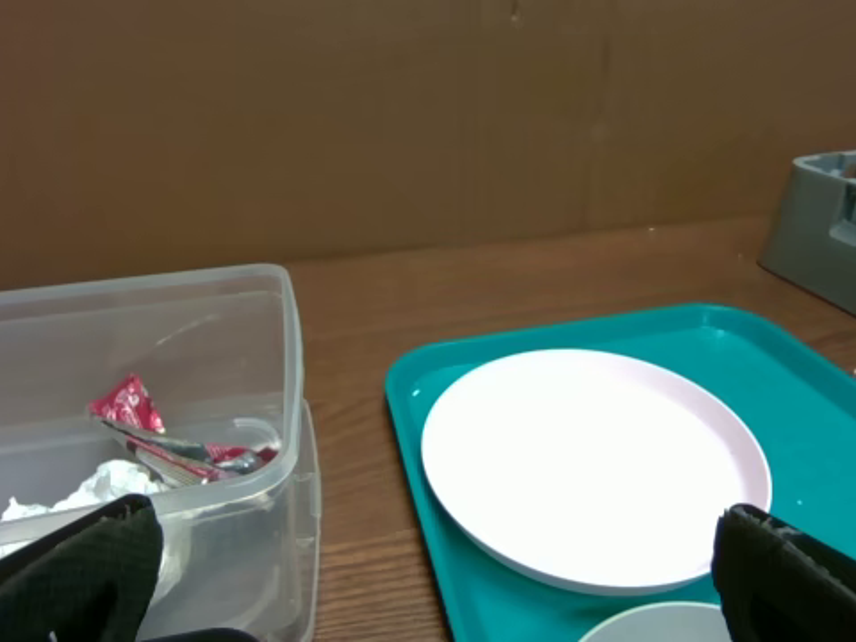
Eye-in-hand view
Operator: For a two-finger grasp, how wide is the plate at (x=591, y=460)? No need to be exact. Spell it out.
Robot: eighteen centimetres
